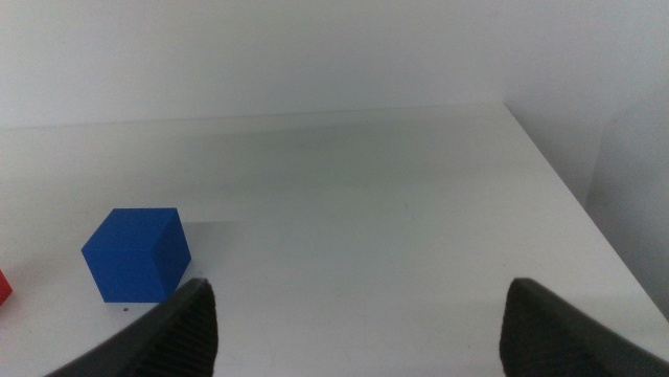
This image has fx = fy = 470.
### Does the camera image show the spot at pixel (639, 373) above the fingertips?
no

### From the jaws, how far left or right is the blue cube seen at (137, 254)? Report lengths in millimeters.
137 millimeters to the left

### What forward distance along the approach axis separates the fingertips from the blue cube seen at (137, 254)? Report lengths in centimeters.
~18.0 centimeters

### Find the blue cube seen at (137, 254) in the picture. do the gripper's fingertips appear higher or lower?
lower

